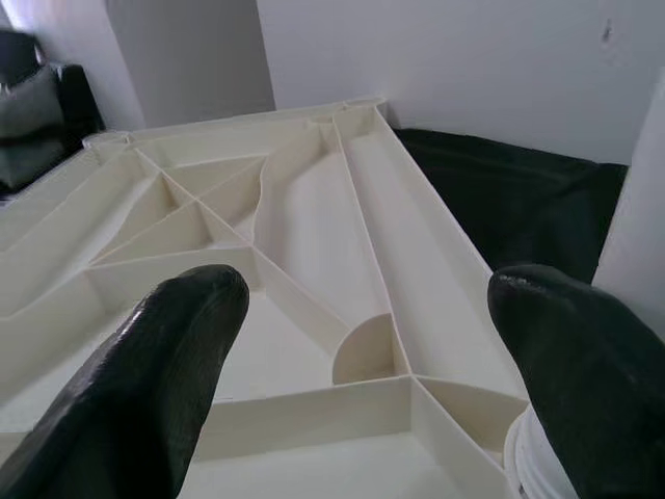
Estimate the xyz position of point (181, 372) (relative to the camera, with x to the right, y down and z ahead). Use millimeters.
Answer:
(-23, 20, 65)

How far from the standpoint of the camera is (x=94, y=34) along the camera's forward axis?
0.831 meters

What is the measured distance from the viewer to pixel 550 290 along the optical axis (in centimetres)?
7.9

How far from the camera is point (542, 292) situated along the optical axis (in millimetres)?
80

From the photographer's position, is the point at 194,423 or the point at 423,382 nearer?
the point at 194,423

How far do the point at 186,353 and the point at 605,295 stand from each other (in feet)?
0.237

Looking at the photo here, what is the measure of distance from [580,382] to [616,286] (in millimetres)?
25

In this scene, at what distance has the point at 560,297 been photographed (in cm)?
7.5

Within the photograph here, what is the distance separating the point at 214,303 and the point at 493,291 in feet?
0.211

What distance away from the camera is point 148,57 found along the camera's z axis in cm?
81.4

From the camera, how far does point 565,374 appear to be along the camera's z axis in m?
0.071

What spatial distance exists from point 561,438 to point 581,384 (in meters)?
0.015

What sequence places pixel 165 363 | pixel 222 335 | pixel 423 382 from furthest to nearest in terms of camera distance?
pixel 423 382 → pixel 222 335 → pixel 165 363

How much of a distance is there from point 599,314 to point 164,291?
76 mm

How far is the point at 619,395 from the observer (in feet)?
0.199

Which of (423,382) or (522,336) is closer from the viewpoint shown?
(522,336)

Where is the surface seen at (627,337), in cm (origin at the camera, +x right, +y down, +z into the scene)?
(4.5, 1.4, 6.4)

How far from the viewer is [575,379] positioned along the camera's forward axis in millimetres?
69

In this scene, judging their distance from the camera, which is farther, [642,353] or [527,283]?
[527,283]

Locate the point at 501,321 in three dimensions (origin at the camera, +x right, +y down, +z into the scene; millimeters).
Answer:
(39, 17, 97)

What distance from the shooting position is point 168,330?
6.6cm

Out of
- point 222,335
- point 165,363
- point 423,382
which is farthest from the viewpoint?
point 423,382

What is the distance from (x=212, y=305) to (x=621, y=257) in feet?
0.257
